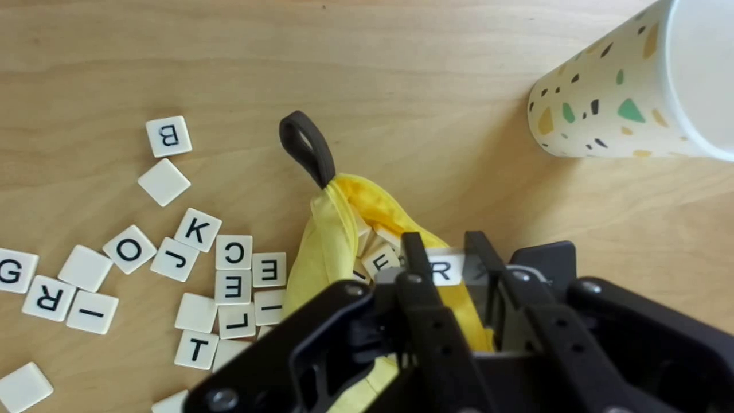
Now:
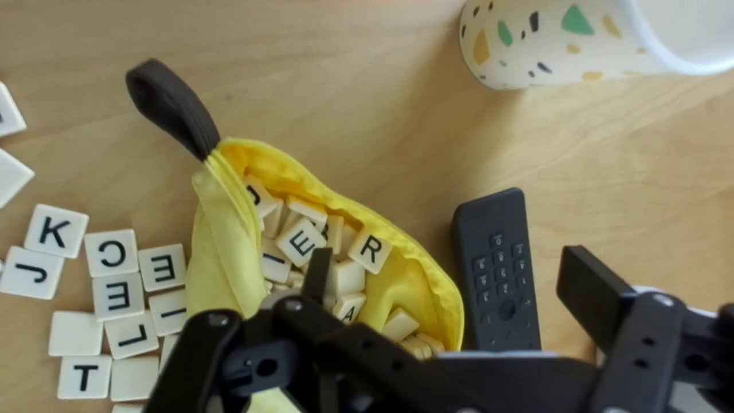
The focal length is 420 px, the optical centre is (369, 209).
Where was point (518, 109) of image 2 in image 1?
[574, 175]
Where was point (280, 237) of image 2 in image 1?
[365, 257]
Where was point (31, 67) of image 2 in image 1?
[203, 106]
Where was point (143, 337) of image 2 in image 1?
[245, 324]
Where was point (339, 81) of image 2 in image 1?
[424, 137]
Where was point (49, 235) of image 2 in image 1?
[193, 232]
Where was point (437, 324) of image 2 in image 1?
hidden
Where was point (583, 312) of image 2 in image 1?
on the gripper
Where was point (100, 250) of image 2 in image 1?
[226, 248]
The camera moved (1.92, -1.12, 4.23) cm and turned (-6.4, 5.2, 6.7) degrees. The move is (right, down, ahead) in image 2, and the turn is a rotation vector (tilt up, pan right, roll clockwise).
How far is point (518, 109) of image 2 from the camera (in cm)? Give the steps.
Match in image 1: (574, 175)
Lens distortion: small
Without the rotation = (574, 175) rotated by (6.4, -5.2, -6.7) degrees = (524, 108)
Parallax in x = 524 − 518 = 6 px, too small to triangulate
Depth by eye ≈ 25.7 cm
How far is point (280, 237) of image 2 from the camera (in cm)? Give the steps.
Match in image 1: (365, 257)
Lens distortion: small
Without the rotation = (365, 257) rotated by (6.4, -5.2, -6.7) degrees = (330, 212)
Parallax in x = 330 − 280 = 50 px
Pixels from centre = 330 − 369 = -39 px
Depth = (focal length × move right − pixels from centre × move ahead) ÷ parallax = (420 × 1.92 − (-39) × 4.23) ÷ 50 = (806.4 − (-164.97)) ÷ 50 = 971.37 ÷ 50 = 19.4 cm
